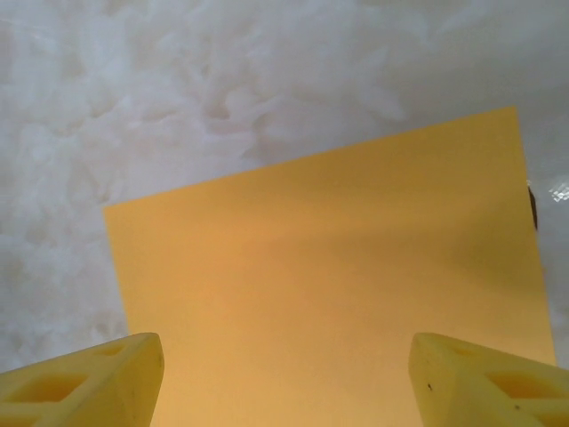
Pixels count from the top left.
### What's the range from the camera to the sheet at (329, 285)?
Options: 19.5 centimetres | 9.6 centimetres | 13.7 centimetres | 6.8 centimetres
13.7 centimetres

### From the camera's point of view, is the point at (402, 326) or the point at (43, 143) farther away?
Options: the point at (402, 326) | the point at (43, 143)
the point at (43, 143)

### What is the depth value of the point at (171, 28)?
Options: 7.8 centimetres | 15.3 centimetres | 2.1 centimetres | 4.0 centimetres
15.3 centimetres

